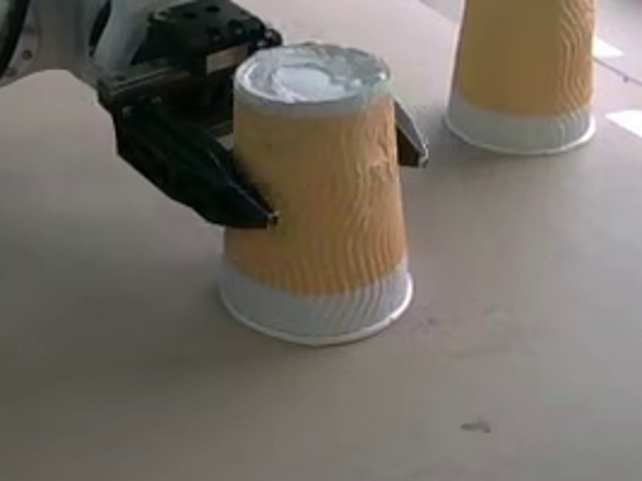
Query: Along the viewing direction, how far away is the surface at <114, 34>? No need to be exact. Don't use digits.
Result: Thirty-six centimetres
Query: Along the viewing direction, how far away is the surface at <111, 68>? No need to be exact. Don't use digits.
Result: Thirty-seven centimetres
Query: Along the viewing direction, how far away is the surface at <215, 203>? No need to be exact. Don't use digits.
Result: Thirty-three centimetres
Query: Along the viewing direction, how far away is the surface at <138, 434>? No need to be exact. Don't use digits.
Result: Thirty centimetres
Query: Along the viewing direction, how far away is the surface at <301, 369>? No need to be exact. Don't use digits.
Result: Thirty-two centimetres
